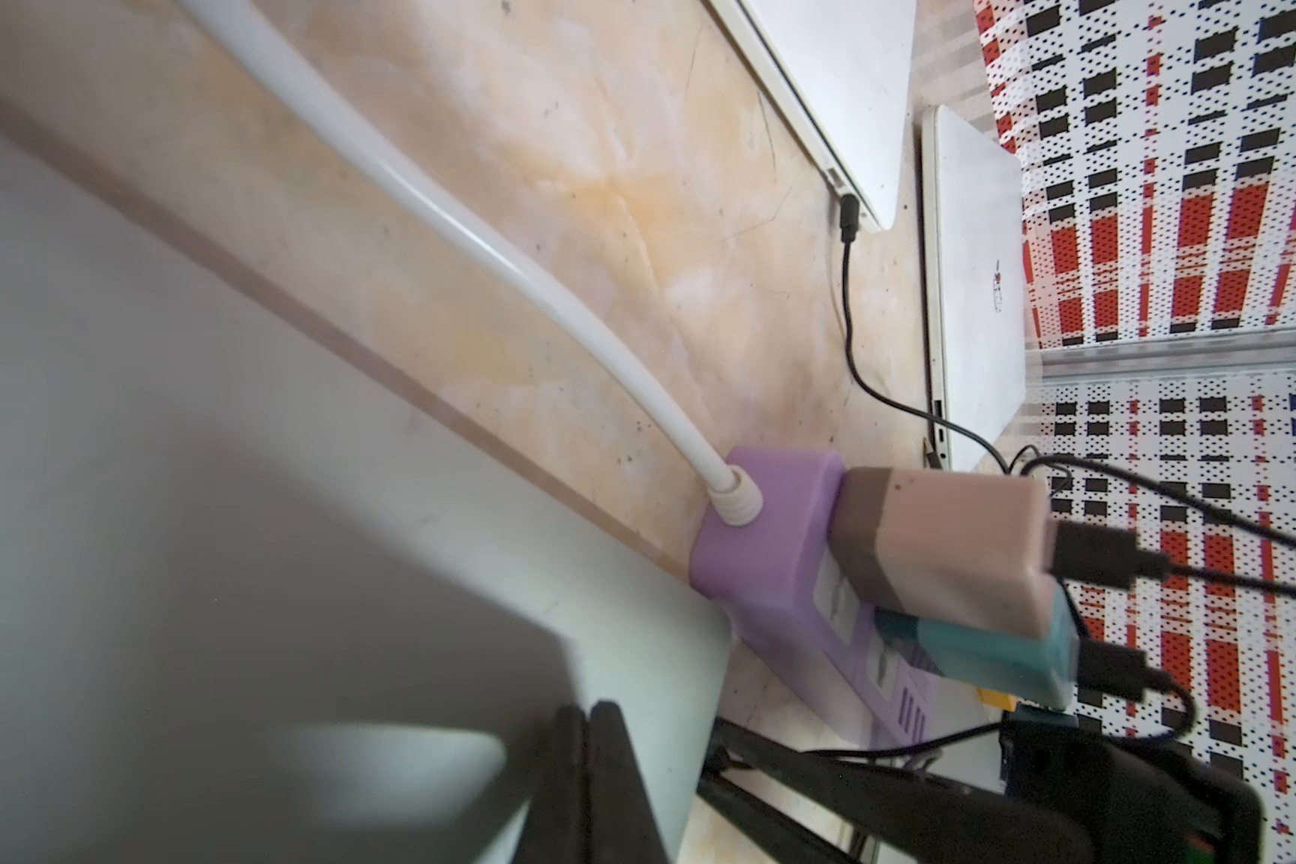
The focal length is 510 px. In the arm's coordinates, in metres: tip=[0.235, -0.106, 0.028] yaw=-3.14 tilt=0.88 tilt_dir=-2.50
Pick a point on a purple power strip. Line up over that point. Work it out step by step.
Purple power strip: at (774, 544)
Spot straight below the gripper: (565, 722)
Error right in the image: about 0.066 m
Error up in the image: about 0.025 m
Image right, in the arm's axes = (cos(yaw), sin(yaw)) = (cos(-3.14), sin(-3.14)) = (-1.000, -0.002)
Image up, in the arm's axes = (-sin(yaw), cos(yaw)) = (0.002, -1.000)
Move = error right * image right + error up * image up = 0.066 * (-1.000, -0.002) + 0.025 * (0.002, -1.000) = (-0.066, -0.025) m
Goal = tip + move = (0.235, -0.106) + (-0.066, -0.025) = (0.169, -0.131) m
Distance to move = sqrt((-0.066)^2 + (-0.025)^2) = 0.071 m
Already lined up (within 0.02 m)? 0.071 >= 0.02, so no
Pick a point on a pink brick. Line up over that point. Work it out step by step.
Pink brick: at (946, 544)
Spot straight below the gripper: (565, 722)
Error right in the image: about 0.080 m
Error up in the image: about 0.028 m
Image right, in the arm's axes = (cos(yaw), sin(yaw)) = (cos(-3.14), sin(-3.14)) = (-1.000, -0.002)
Image up, in the arm's axes = (-sin(yaw), cos(yaw)) = (0.002, -1.000)
Move = error right * image right + error up * image up = 0.080 * (-1.000, -0.002) + 0.028 * (0.002, -1.000) = (-0.080, -0.028) m
Goal = tip + move = (0.235, -0.106) + (-0.080, -0.028) = (0.155, -0.134) m
Distance to move = sqrt((-0.080)^2 + (-0.028)^2) = 0.085 m
Already lined up (within 0.02 m)? 0.085 >= 0.02, so no
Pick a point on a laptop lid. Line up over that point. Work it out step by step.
Laptop lid: at (169, 469)
Spot straight below the gripper: (565, 722)
Error right in the image: about -0.061 m
Error up in the image: about 0.047 m
Image right, in the arm's axes = (cos(yaw), sin(yaw)) = (cos(-3.14), sin(-3.14)) = (-1.000, -0.002)
Image up, in the arm's axes = (-sin(yaw), cos(yaw)) = (0.002, -1.000)
Move = error right * image right + error up * image up = -0.061 * (-1.000, -0.002) + 0.047 * (0.002, -1.000) = (0.061, -0.047) m
Goal = tip + move = (0.235, -0.106) + (0.061, -0.047) = (0.296, -0.153) m
Distance to move = sqrt(0.061^2 + (-0.047)^2) = 0.077 m
Already lined up (within 0.02 m)? 0.077 >= 0.02, so no
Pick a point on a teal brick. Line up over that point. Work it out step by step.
Teal brick: at (985, 661)
Spot straight below the gripper: (565, 722)
Error right in the image: about 0.122 m
Error up in the image: about -0.009 m, after correcting for the viewing angle (in raw pixels, the point is above the landing spot)
Image right, in the arm's axes = (cos(yaw), sin(yaw)) = (cos(-3.14), sin(-3.14)) = (-1.000, -0.002)
Image up, in the arm's axes = (-sin(yaw), cos(yaw)) = (0.002, -1.000)
Move = error right * image right + error up * image up = 0.122 * (-1.000, -0.002) + (-0.009) * (0.002, -1.000) = (-0.122, 0.009) m
Goal = tip + move = (0.235, -0.106) + (-0.122, 0.009) = (0.113, -0.097) m
Distance to move = sqrt((-0.122)^2 + 0.009^2) = 0.122 m
Already lined up (within 0.02 m)? 0.122 >= 0.02, so no
